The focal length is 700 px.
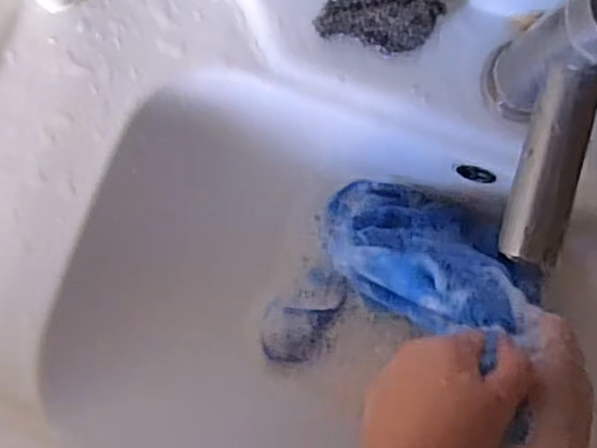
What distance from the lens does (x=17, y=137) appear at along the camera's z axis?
18.92 inches

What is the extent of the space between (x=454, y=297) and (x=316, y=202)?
17.0 centimetres

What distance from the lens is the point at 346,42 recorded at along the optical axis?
0.468m

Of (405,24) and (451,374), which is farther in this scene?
(405,24)

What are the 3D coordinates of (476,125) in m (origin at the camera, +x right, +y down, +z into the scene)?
(0.117, -0.066, 0.470)

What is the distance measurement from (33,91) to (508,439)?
1.236 ft

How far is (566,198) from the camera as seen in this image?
1.179 ft

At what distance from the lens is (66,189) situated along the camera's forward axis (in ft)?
1.575

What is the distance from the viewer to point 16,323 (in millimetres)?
475

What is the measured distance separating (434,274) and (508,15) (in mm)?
177

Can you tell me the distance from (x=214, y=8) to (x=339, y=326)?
268 mm

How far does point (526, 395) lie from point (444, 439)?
0.060m

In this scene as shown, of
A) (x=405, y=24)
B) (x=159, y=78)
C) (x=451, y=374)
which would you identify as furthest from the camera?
(x=159, y=78)

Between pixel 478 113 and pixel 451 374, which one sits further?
pixel 478 113

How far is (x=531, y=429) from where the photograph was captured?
38.5cm

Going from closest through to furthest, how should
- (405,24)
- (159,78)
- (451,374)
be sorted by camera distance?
(451,374), (405,24), (159,78)

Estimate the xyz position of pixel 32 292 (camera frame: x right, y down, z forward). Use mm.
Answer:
(-186, 48, 478)

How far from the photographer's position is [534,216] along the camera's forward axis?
356mm

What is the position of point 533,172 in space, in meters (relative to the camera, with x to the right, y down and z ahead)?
(0.117, -0.026, 0.361)

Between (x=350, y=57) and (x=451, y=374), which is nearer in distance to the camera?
(x=451, y=374)

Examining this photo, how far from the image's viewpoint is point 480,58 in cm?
46.8

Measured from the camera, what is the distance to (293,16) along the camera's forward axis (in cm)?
47.3

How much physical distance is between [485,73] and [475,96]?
16mm
